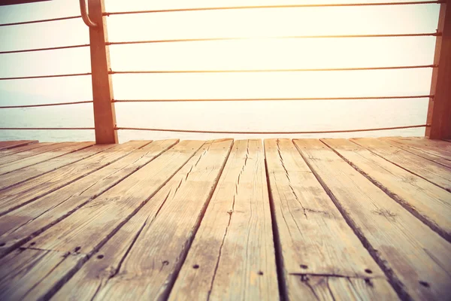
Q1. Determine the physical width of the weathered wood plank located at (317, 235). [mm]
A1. ~128mm.

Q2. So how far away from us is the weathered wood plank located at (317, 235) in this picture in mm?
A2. ~619mm.

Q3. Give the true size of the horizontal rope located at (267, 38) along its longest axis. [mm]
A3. ~1484mm.

